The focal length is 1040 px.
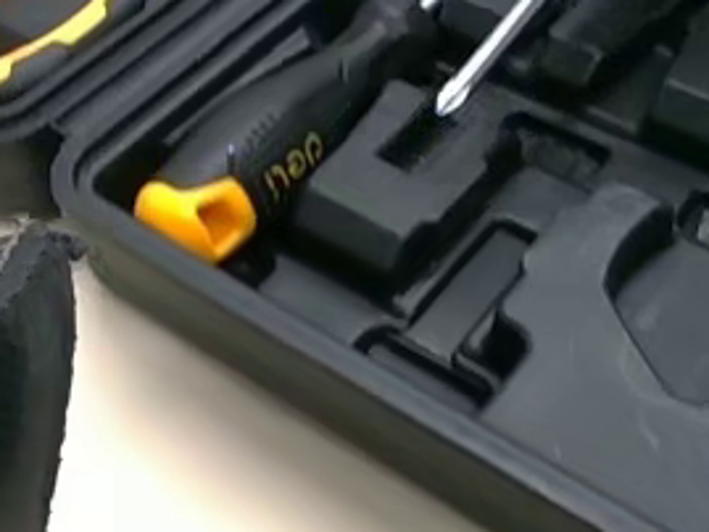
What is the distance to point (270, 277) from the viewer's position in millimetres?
210

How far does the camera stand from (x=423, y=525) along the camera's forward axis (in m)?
0.19

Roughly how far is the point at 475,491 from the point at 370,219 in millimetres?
62

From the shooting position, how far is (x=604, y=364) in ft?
0.61

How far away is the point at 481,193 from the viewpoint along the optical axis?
0.722 feet

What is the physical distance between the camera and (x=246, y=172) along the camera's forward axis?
0.683 ft

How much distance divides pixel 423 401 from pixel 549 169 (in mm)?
84

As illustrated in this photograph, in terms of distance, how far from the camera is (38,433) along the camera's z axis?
3.29 inches

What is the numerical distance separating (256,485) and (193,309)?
0.04 meters

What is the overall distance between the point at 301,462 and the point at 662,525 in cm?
7.0

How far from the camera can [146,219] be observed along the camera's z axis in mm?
206

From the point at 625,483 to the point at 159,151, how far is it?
4.60 inches

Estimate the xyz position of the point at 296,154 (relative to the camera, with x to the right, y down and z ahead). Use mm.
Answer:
(-12, -23, 216)

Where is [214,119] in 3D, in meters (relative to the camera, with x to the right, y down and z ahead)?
(-0.029, -0.030, 0.220)

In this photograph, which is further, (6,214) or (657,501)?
(6,214)

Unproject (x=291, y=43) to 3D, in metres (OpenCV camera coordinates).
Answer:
(-0.015, -0.051, 0.243)

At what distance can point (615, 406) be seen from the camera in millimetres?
179

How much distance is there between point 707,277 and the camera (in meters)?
0.21

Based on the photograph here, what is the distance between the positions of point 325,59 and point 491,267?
6.0 centimetres
